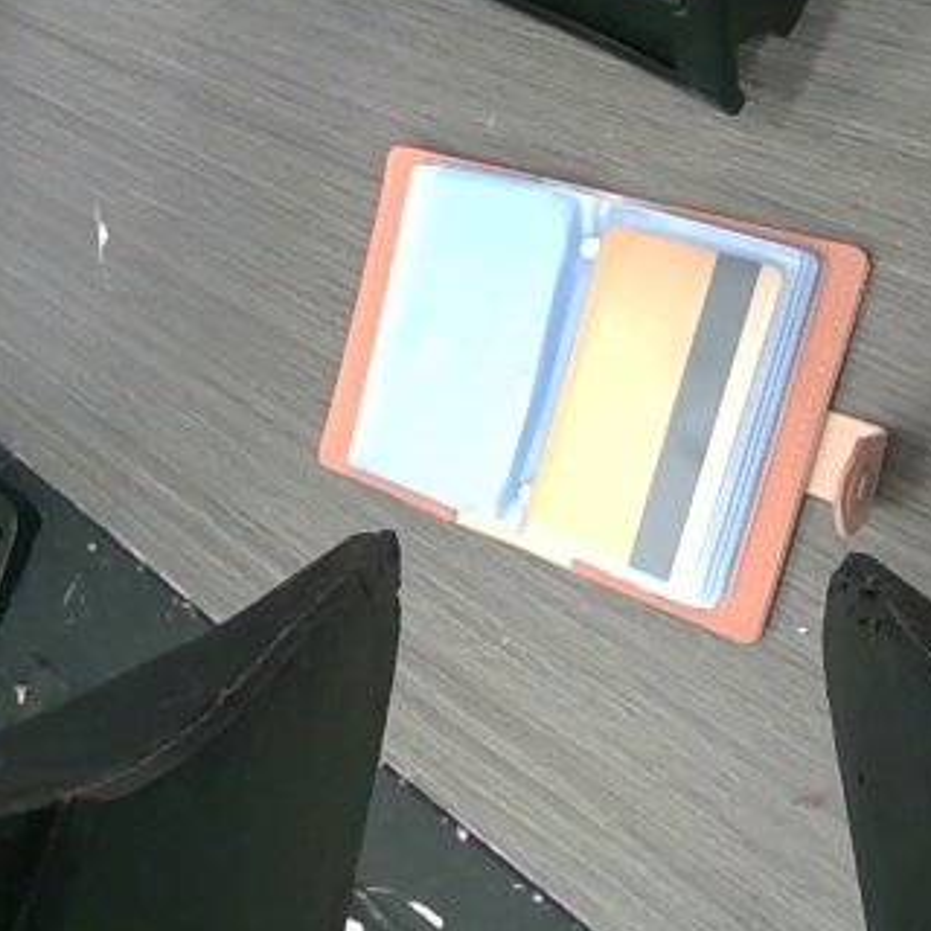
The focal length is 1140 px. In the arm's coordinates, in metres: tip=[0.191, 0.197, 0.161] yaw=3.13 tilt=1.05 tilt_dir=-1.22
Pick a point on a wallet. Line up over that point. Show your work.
Wallet: pixel (586, 373)
Where the gripper would land: (928, 545)
Gap right in the image ≈ -0.090 m
Gap up in the image ≈ 0.045 m
Image right, in the arm's axes = (cos(yaw), sin(yaw)) = (cos(3.13), sin(3.13)) = (-1.000, 0.012)
Image up, in the arm's axes = (-sin(yaw), cos(yaw)) = (-0.012, -1.000)
Move = gap right · image right + gap up · image up = -0.090 · (-1.000, 0.012) + 0.045 · (-0.012, -1.000) = (0.089, -0.046) m
New position = tip + move = (0.191, 0.197) + (0.089, -0.046) = (0.280, 0.151) m
Length of the move = √(0.089² + (-0.046)²) = 0.100 m
Already lined up (within 0.02 m)? 0.100 ≥ 0.02, so no
